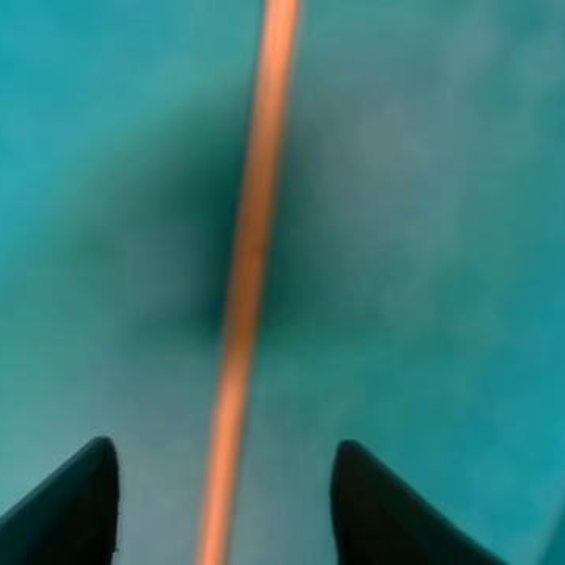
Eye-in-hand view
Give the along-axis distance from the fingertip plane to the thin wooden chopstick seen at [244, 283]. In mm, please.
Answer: 38mm
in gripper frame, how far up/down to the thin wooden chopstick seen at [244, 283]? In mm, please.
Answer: up 20mm
